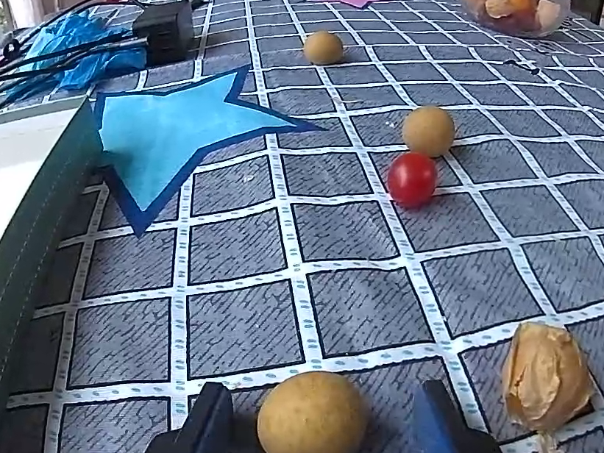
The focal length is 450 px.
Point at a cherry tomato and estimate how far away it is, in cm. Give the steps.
Position in the image: (412, 177)
Edges: (386, 180), (436, 180)
Apparent size = 436 - 386 = 50 px
Actual size: about 2.1 cm
Distance = focal length * actual size / apparent size = 450 * 2.1 / 50 = 18.9 cm
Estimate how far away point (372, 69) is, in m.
0.287
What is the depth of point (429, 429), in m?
0.099
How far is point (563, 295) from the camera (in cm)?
15.2
